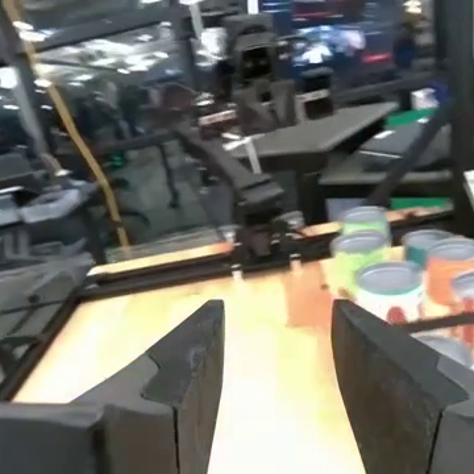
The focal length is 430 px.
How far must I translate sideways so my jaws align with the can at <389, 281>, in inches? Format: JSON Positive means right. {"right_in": 5.5}
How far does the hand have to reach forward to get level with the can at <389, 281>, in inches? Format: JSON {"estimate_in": 11.3}
